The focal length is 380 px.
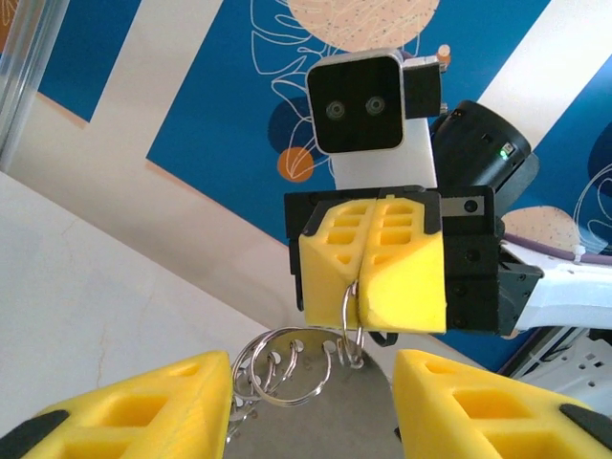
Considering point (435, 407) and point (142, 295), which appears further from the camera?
point (142, 295)

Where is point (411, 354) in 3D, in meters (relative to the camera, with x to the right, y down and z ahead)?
(0.024, 0.029, 0.086)

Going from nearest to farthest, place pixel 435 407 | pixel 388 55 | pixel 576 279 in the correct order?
pixel 435 407 < pixel 388 55 < pixel 576 279

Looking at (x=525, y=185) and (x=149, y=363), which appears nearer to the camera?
(x=525, y=185)

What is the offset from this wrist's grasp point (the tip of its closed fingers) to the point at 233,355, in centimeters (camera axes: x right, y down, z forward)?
(-10.9, 15.2, 46.2)

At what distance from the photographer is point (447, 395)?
6.8cm

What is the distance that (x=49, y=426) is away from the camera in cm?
6.0

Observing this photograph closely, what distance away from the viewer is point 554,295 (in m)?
0.29

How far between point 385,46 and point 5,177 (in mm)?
644

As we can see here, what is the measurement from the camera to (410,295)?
11.6 centimetres

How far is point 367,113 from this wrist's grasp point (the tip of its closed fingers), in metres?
0.12

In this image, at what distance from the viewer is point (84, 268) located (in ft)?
1.75

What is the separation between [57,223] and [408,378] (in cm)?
64.8

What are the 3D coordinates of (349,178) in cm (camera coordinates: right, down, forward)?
(2.2, -2.7, 19.8)

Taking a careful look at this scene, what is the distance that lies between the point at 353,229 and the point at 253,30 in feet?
1.82

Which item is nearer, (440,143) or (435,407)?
(435,407)

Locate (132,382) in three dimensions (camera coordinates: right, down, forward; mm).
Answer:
(-35, 31, 74)

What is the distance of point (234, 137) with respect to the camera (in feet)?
2.09

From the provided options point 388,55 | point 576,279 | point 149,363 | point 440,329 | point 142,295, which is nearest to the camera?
point 440,329

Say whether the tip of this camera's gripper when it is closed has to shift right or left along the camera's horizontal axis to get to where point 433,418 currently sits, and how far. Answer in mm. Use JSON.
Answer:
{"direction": "right", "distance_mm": 21}

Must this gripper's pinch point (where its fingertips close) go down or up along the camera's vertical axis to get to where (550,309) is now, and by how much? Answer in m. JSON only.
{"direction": "down", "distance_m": 0.029}

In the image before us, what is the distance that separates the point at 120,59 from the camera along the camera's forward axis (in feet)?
2.01

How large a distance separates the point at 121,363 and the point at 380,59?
43.6 centimetres

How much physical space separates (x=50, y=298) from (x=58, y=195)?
30.7cm

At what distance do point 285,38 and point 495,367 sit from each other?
0.71m

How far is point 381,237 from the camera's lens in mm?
133

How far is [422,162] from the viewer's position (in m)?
0.18
